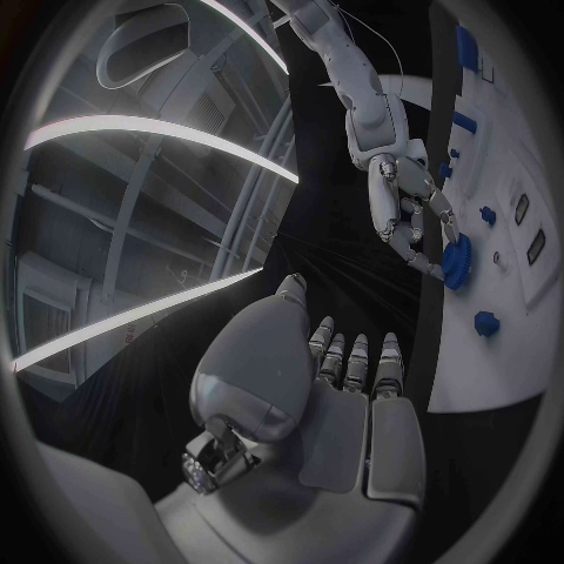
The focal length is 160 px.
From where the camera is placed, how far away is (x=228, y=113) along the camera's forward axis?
1.79 m

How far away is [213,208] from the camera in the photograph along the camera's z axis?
2.24m

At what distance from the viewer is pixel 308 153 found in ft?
4.40

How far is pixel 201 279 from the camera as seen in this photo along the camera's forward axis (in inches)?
92.38

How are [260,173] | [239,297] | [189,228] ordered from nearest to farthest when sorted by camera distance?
[239,297] → [189,228] → [260,173]

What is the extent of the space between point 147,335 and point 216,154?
7.385ft

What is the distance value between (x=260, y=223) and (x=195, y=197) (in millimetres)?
1233

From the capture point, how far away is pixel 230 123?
2101 millimetres

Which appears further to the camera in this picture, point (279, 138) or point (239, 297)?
point (279, 138)

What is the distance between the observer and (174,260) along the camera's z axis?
1942 millimetres

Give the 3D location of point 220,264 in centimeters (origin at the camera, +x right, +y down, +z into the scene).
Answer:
(-99.2, -21.6, 235.7)

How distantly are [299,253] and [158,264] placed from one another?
191.2cm

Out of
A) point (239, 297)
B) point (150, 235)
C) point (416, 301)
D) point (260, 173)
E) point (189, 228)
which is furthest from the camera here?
point (260, 173)

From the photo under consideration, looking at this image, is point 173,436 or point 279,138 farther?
point 279,138

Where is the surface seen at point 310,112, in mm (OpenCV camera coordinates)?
(205, -1094, 1012)

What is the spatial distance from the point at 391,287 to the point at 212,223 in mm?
2205

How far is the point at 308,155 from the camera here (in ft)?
4.47

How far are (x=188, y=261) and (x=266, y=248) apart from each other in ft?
4.92

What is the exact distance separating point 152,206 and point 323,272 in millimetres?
2042

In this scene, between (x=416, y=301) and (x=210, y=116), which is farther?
(x=210, y=116)

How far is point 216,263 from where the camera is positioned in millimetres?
2329

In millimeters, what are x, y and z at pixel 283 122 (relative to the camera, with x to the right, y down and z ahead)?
(-29, -2614, 2692)

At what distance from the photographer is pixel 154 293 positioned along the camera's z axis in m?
1.89
